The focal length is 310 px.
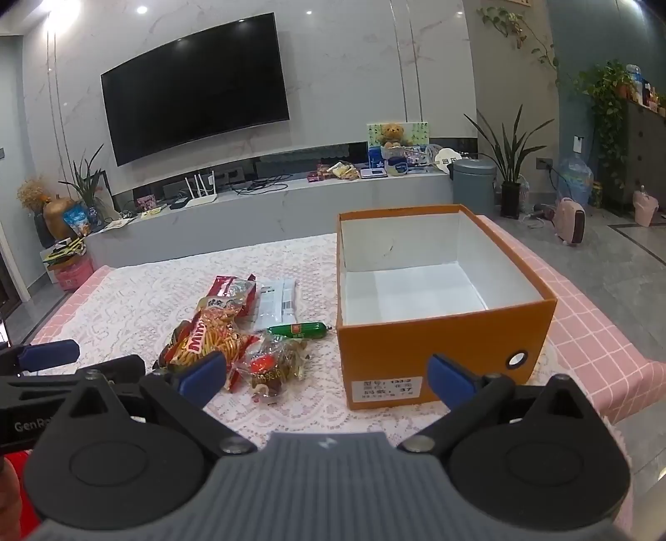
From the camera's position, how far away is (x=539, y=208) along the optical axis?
5.773 feet

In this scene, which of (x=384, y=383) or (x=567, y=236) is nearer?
(x=384, y=383)

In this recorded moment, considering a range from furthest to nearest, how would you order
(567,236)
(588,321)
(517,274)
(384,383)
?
1. (567,236)
2. (588,321)
3. (517,274)
4. (384,383)

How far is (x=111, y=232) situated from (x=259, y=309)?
1.82 m

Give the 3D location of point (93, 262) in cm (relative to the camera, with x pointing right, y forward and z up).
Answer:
(-169.4, 177.1, 12.7)

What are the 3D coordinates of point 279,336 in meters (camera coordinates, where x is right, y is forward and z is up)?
(-0.060, 0.372, -0.067)

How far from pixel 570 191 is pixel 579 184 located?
0.09 m

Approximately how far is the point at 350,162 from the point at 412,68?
72.9 centimetres

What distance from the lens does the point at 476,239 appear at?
430 mm

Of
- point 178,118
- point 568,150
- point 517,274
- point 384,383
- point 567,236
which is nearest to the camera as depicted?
point 384,383

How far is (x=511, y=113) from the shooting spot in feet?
5.26

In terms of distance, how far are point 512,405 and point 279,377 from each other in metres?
0.28

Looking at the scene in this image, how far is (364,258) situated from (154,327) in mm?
389

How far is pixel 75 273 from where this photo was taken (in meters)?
1.62

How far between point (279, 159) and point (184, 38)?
1.02m

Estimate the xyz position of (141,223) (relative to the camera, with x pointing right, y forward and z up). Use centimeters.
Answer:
(-116.9, 166.3, 35.2)

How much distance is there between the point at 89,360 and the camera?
0.41 meters

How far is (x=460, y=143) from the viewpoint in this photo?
5.694ft

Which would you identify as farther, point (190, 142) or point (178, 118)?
point (190, 142)

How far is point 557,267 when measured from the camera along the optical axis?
119.1cm

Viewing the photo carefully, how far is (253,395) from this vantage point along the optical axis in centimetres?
33.9

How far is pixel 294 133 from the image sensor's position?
1.70 m

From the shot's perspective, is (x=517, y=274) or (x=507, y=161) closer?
(x=517, y=274)
